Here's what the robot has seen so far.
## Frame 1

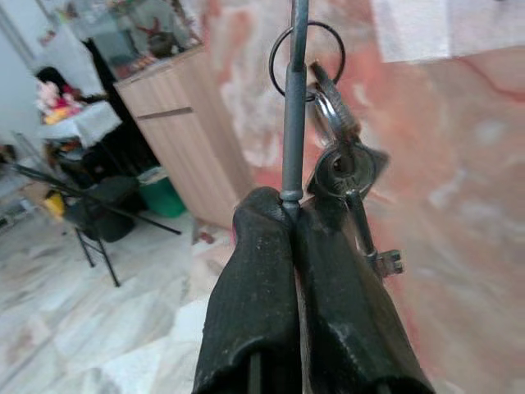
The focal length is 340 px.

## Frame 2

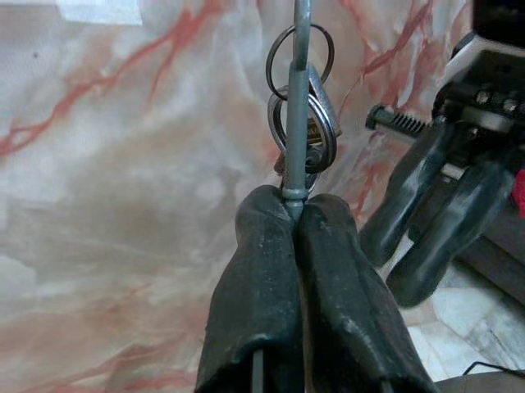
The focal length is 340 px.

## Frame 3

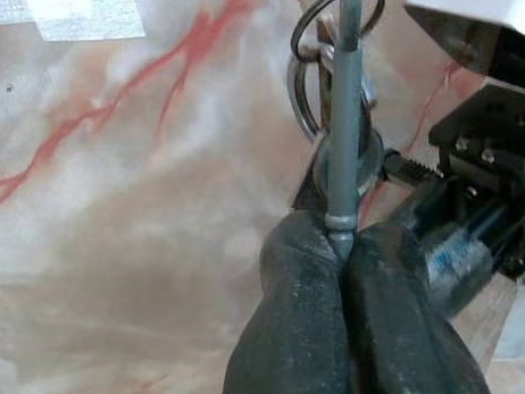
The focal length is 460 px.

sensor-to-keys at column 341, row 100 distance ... 3.4 inches
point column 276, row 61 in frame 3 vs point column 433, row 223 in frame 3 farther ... point column 276, row 61 in frame 3
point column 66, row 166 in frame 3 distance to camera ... 7.5 inches
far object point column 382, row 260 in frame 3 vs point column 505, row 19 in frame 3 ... point column 505, row 19 in frame 3
